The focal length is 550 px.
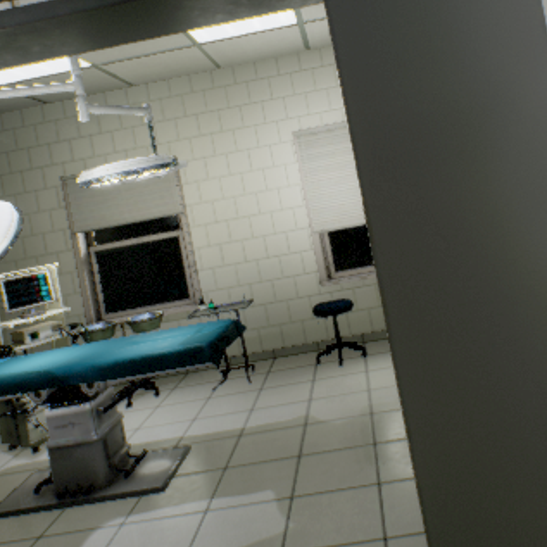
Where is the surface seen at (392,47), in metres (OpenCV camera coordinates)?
(0.23, -0.43, 0.98)

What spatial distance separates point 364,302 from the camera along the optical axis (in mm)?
6162

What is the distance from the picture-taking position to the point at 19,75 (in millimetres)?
5091

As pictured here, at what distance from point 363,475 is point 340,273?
309 centimetres

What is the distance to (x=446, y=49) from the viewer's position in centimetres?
97

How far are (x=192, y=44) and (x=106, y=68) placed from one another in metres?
0.94

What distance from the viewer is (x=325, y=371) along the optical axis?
5500 millimetres

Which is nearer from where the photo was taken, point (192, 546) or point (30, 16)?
point (30, 16)

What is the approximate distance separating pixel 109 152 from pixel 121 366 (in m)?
3.44

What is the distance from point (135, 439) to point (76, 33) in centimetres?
412

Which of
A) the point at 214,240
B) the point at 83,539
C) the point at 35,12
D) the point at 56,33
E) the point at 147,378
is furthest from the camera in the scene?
the point at 214,240

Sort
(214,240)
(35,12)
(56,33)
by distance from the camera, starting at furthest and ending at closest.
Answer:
(214,240) → (56,33) → (35,12)

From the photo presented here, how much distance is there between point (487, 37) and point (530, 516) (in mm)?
902

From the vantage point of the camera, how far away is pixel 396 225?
3.39ft

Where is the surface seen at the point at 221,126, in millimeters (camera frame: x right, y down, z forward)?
(-570, -1679, 6094)

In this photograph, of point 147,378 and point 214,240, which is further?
point 214,240

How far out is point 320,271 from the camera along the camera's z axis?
6.15 meters

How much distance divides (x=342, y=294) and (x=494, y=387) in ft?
16.9

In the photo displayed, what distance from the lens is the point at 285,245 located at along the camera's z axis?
619 centimetres

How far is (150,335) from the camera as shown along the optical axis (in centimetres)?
419

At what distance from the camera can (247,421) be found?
15.3ft

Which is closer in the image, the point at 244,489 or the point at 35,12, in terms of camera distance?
the point at 35,12

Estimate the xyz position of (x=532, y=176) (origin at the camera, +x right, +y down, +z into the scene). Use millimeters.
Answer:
(487, -184, 986)
